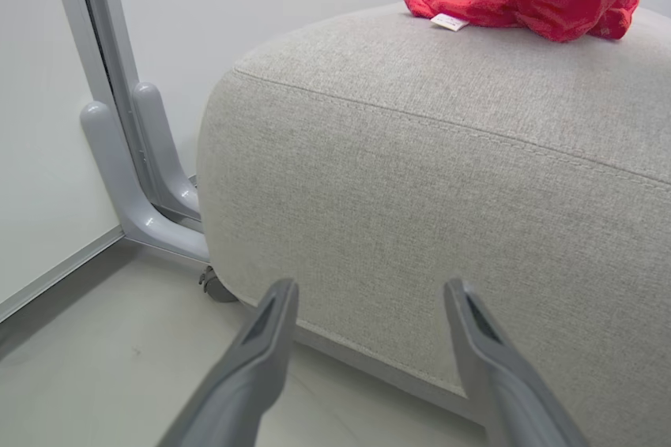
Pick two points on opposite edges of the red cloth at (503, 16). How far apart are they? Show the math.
Real span ≈ 18.0 cm
Opposite edges: (417, 16), (631, 16)
Span in pixels = 631 − 417 = 214 px
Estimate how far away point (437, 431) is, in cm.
43.6
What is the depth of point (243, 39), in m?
0.643
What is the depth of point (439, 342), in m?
0.307
